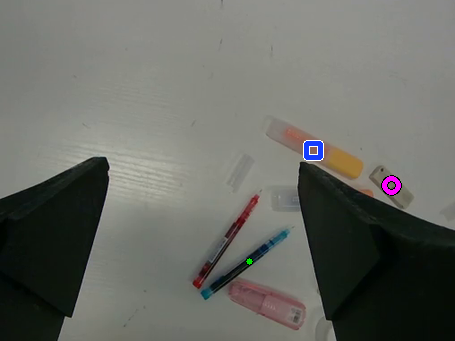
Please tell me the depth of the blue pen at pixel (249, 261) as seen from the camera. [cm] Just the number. 37.2
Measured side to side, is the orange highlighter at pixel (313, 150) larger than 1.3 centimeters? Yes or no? Yes
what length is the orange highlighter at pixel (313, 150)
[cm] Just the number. 12.0
